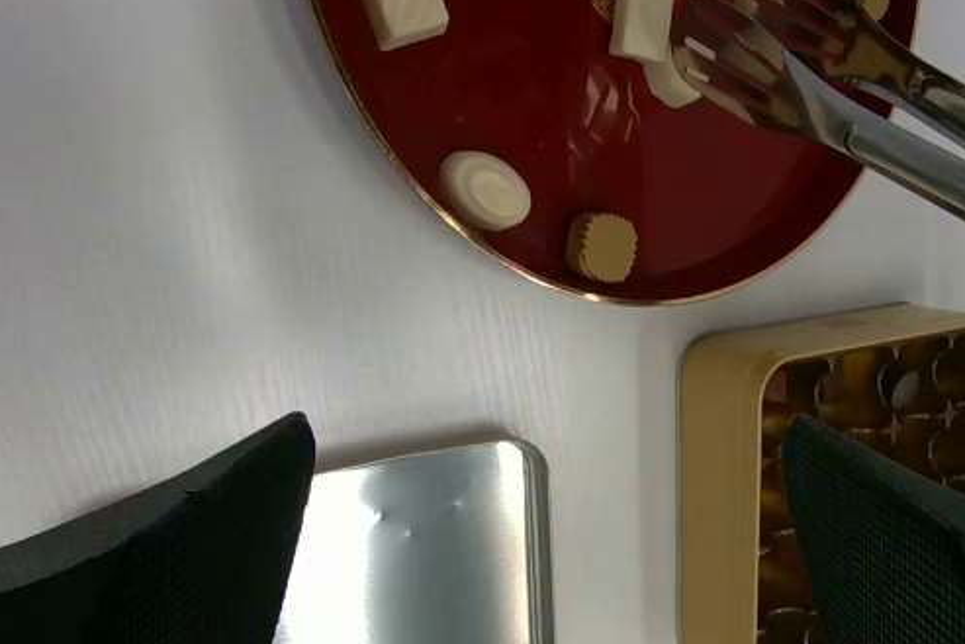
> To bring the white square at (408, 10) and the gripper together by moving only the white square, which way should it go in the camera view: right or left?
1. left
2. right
2. right
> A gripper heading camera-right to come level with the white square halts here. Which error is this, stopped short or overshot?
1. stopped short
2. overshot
2. overshot
